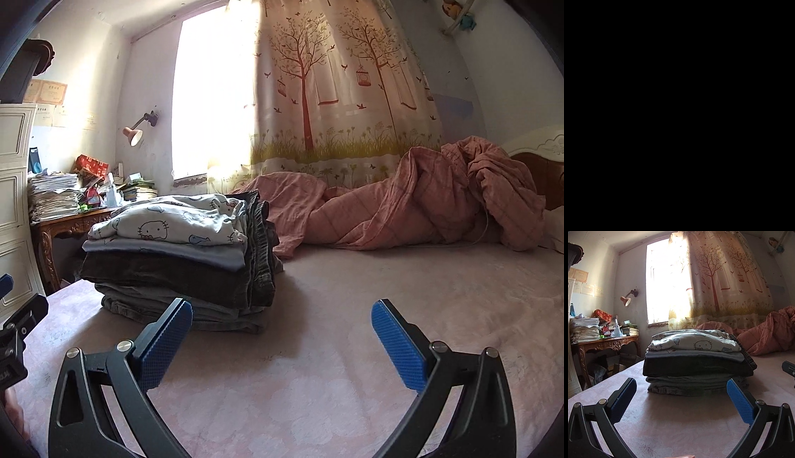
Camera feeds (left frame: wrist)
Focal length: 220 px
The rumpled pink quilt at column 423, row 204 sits 51 cm from the camera.
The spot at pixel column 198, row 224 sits 29 cm from the camera.
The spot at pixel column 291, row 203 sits 72 cm from the camera.
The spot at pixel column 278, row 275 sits 46 cm from the camera.
